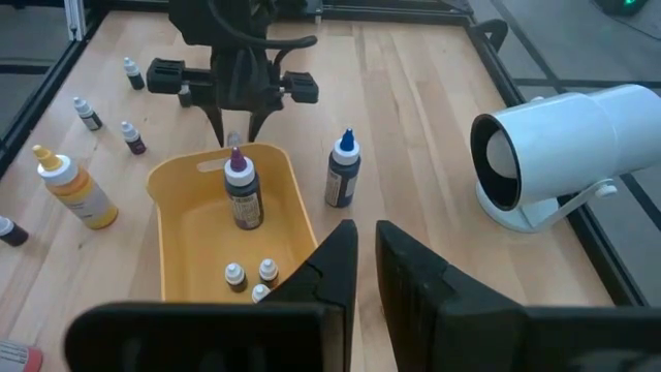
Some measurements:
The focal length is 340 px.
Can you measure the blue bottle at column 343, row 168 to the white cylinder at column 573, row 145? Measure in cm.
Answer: 22.0 cm
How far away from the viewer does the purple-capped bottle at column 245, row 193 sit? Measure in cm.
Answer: 33.4 cm
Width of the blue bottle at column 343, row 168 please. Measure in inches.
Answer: 1.3 in
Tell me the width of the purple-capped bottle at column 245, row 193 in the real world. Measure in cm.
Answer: 3.3 cm
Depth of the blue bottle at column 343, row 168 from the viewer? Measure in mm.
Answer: 360 mm
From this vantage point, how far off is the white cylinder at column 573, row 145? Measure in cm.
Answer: 31.2 cm
